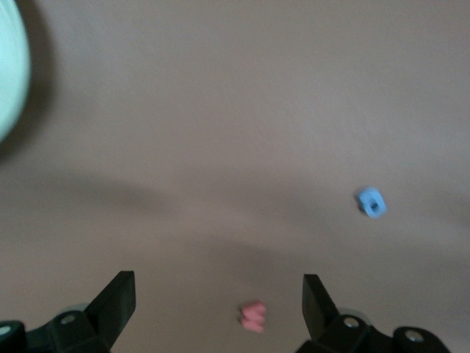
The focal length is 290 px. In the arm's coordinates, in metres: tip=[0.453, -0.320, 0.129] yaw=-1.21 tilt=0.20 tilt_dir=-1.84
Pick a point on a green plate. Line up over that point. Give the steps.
Green plate: pixel (15, 66)
Where the gripper would land: (205, 213)
Gap right in the image: about -0.148 m
Gap up in the image: about 0.139 m
Image right, in the arm's axes = (cos(yaw), sin(yaw)) = (cos(-1.21), sin(-1.21)) = (0.353, -0.936)
Image up, in the arm's axes = (-sin(yaw), cos(yaw)) = (0.936, 0.353)
Move = gap right * image right + gap up * image up = -0.148 * (0.353, -0.936) + 0.139 * (0.936, 0.353) = (0.078, 0.188) m
Target = tip + move = (0.453, -0.320) + (0.078, 0.188) = (0.531, -0.132) m
Distance to move = sqrt(0.078^2 + 0.188^2) = 0.204 m
Lined up already (within 0.02 m)? 0.204 >= 0.02, so no
